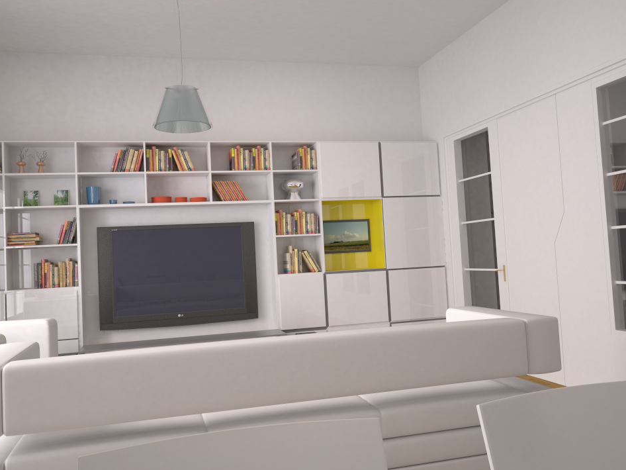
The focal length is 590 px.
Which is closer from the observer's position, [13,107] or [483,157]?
[13,107]

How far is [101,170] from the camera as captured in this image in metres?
6.21

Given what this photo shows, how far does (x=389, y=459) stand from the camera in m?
2.57

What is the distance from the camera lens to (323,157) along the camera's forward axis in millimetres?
6558

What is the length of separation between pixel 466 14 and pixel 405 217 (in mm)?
2265

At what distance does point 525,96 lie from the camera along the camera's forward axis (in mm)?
5311

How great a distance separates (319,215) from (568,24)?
3.09 metres

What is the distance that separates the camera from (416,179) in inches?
270

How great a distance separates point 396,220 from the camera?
6.76 meters

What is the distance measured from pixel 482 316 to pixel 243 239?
3.76 metres

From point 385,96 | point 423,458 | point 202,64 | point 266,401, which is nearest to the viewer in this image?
point 266,401

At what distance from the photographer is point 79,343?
19.1 feet

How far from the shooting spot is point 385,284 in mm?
6680

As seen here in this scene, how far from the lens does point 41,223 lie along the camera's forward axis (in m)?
6.03

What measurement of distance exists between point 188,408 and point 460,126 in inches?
196

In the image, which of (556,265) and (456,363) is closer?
(456,363)

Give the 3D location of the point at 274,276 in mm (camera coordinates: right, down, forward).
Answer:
(-414, 449, 6389)

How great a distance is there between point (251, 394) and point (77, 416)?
2.21 ft

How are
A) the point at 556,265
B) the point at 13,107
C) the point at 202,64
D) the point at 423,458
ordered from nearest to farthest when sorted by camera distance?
the point at 423,458 → the point at 556,265 → the point at 13,107 → the point at 202,64

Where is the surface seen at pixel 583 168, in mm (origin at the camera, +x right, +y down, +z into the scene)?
(2145, -527, 4650)

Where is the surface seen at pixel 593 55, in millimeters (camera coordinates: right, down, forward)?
(2154, -1378, 4487)

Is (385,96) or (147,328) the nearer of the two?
(147,328)

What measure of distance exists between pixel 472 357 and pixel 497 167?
138 inches
